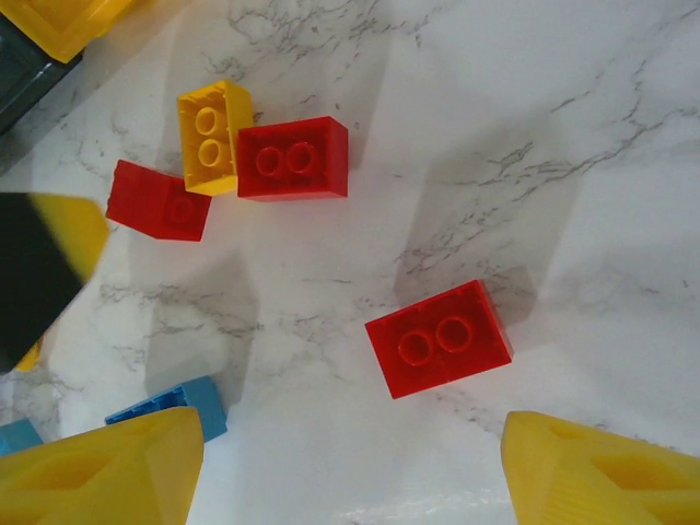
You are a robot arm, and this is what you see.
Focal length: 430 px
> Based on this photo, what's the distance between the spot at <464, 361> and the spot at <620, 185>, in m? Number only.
0.087
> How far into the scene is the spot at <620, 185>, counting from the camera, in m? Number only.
0.157
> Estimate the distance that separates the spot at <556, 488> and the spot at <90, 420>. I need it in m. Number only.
0.293
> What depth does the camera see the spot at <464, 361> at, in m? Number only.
0.158
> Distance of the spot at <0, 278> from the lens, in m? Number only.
0.133
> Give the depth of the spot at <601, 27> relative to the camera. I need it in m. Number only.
0.160
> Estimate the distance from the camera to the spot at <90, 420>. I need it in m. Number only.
0.274
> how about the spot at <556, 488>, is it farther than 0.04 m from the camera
Yep.
